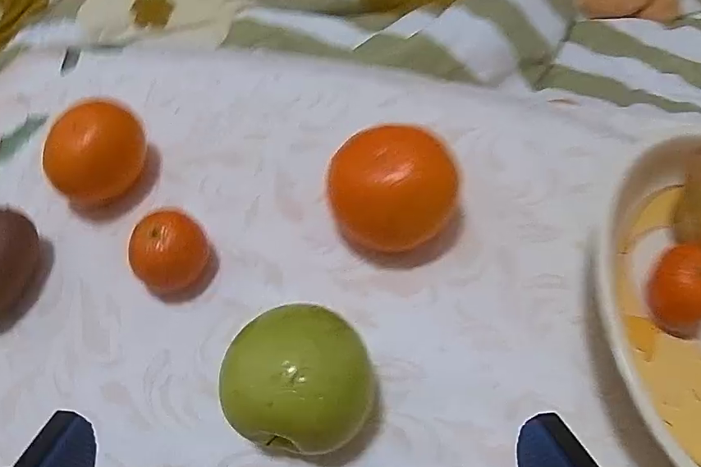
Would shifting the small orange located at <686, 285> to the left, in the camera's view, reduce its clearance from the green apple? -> yes
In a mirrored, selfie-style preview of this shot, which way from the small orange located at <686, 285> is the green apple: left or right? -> right
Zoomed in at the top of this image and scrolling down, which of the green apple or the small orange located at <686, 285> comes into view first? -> the small orange
